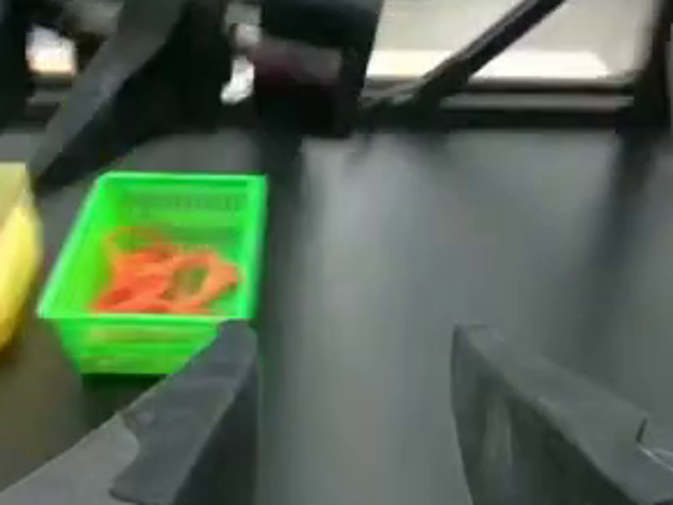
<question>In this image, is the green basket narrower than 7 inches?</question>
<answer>yes</answer>
